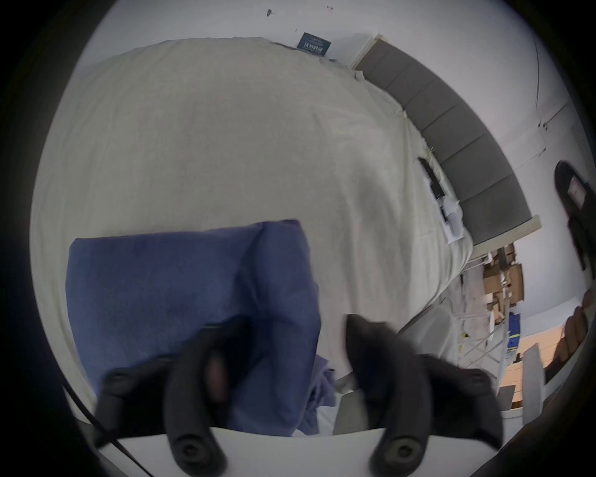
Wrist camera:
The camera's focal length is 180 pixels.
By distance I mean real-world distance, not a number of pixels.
Distance (the point at [232, 155], the point at [206, 306])	0.167 m.
the point at [213, 314] → the point at [220, 118] length	0.243 m.
foreground pick, the point at [206, 306] vs the point at [181, 193]	The point at [206, 306].
Distance (the point at [331, 361], the point at [277, 185])	0.212 m.
depth to the point at [277, 185]	0.200 m.
deeper of the point at [213, 314] and the point at [232, 155]	The point at [232, 155].
which farther the point at [220, 118] vs the point at [331, 361]	The point at [220, 118].
